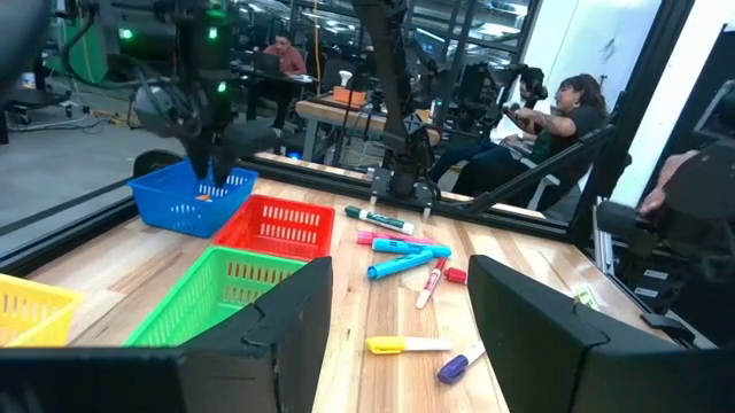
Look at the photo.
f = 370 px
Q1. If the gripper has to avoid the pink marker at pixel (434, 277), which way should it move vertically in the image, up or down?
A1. up

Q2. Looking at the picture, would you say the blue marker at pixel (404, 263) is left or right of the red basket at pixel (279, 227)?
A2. right

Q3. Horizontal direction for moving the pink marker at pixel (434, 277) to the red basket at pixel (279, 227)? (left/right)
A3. left

